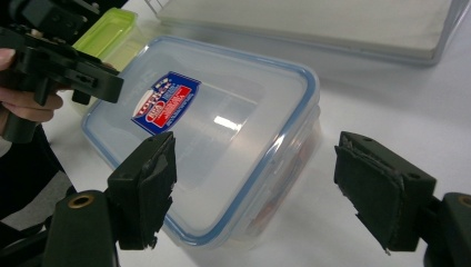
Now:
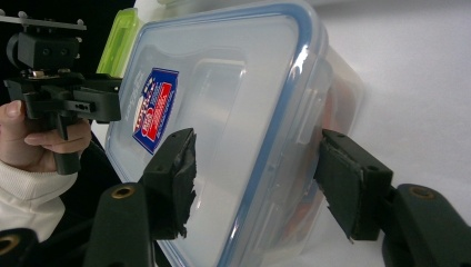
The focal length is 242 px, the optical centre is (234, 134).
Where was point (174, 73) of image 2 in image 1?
[196, 82]
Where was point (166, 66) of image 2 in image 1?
[185, 74]
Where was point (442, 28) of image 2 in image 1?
[369, 115]
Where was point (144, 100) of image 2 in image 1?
[155, 94]
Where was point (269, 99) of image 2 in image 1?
[279, 122]
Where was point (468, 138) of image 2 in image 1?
hidden
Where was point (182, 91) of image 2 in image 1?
[200, 98]
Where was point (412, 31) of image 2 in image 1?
[354, 111]
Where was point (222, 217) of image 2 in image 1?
[228, 193]
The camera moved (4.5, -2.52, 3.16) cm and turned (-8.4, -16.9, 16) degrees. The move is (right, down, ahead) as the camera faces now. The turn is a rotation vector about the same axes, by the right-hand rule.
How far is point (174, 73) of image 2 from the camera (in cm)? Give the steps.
In image 1: (196, 82)
Lens distortion: small
Without the rotation = (196, 82) rotated by (8.4, 16.9, -16) degrees = (249, 47)
Parallax in x = 249 − 174 = 75 px
Pixels from centre = 249 − 234 = 15 px
Depth = (focal length × move right − pixels from centre × move ahead) ÷ parallax = (242 × 4.5 − 15 × 3.16) ÷ 75 = (1089 − 47.4) ÷ 75 = 1041.6 ÷ 75 = 13.9 cm
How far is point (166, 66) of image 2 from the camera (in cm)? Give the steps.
In image 1: (185, 74)
Lens distortion: small
Without the rotation = (185, 74) rotated by (8.4, 16.9, -16) degrees = (236, 43)
Parallax in x = 236 − 166 = 70 px
Pixels from centre = 236 − 234 = 2 px
Depth = (focal length × move right − pixels from centre × move ahead) ÷ parallax = (242 × 4.5 − 2 × 3.16) ÷ 70 = (1089 − 6.32) ÷ 70 = 1082.68 ÷ 70 = 15.5 cm
